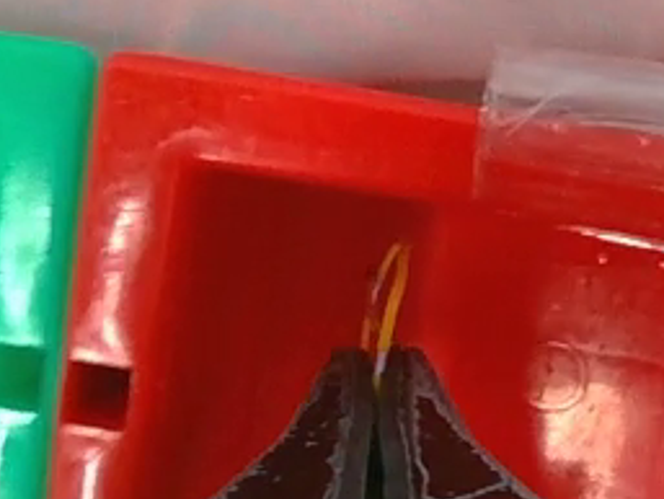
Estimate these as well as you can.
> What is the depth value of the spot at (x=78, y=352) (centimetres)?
It's about 11.5 cm away.
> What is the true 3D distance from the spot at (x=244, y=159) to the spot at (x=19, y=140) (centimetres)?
They're about 2.4 cm apart.
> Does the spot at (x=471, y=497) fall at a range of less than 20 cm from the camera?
yes
